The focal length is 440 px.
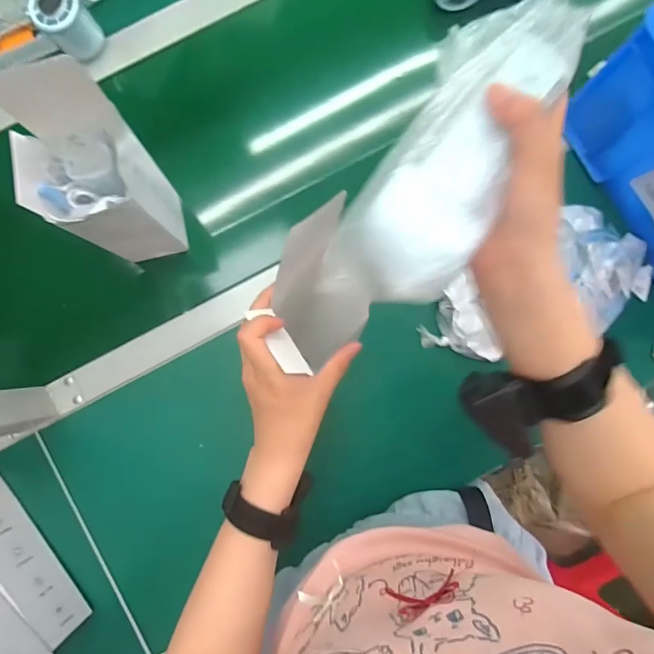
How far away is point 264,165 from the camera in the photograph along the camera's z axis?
1.037m

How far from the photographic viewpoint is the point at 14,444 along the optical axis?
504mm

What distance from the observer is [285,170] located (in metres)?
1.026

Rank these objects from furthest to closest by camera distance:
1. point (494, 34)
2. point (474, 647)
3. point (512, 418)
point (512, 418) > point (494, 34) > point (474, 647)

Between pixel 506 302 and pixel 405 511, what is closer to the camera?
pixel 506 302

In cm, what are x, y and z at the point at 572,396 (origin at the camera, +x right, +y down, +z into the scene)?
(15.8, 4.6, 29.0)

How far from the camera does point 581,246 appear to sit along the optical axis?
505mm

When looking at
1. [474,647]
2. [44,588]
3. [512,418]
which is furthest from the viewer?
[44,588]

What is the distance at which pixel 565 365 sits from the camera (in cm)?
28.0

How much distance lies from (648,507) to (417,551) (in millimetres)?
153

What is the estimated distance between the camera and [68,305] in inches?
27.90

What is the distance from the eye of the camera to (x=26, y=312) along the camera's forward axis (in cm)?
66.3

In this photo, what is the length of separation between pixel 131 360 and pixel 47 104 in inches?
11.69

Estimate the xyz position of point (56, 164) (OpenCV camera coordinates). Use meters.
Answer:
(-0.229, -0.136, 0.371)

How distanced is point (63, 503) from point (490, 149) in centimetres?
56.7

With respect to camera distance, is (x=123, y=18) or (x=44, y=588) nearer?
(x=44, y=588)

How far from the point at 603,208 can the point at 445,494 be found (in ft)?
1.315

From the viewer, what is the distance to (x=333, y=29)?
932 mm

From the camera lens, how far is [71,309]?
2.342 feet

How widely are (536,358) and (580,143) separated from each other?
1.262 ft

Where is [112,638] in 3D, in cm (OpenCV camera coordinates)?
(-25.7, 37.4, 51.1)

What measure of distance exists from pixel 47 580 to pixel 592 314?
0.672 meters

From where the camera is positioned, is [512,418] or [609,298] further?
[609,298]
